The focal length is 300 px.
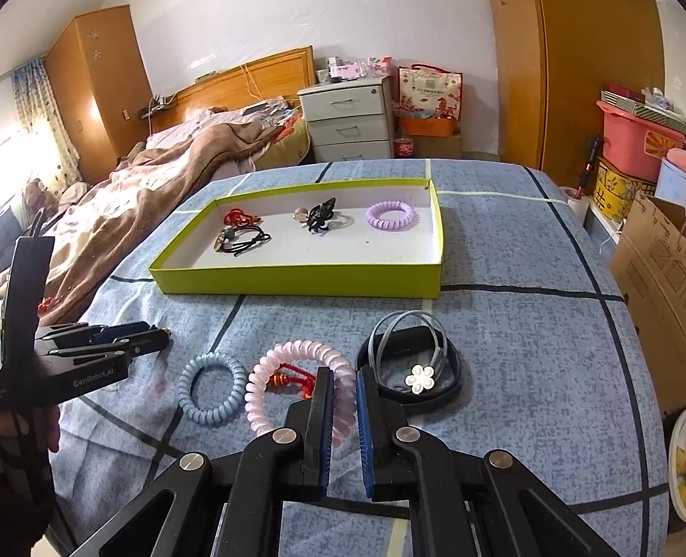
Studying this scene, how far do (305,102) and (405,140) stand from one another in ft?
1.795

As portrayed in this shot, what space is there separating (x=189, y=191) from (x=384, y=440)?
0.853m

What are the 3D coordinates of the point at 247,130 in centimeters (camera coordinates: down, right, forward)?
(-71.3, -44.9, 126.2)

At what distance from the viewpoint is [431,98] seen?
134.8cm

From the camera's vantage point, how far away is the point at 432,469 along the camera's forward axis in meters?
0.055

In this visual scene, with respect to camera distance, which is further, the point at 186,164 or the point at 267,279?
the point at 186,164

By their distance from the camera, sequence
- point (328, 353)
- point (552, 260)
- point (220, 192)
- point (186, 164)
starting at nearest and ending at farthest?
point (328, 353)
point (552, 260)
point (220, 192)
point (186, 164)

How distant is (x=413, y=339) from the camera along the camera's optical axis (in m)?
0.177

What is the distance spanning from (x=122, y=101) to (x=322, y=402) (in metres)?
2.654

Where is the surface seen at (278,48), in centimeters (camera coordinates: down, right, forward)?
(-147.1, -40.0, 145.9)

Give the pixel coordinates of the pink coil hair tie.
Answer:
[294, 384]

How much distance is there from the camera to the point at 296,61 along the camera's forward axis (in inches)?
55.93

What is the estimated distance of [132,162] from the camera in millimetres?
1591

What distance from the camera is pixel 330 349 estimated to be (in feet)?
0.441

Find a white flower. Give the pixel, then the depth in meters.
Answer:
(420,380), 0.157 meters

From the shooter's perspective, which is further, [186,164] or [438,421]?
[186,164]

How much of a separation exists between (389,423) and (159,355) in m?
0.224

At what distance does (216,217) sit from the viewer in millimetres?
372

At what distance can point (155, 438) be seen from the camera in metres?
0.154
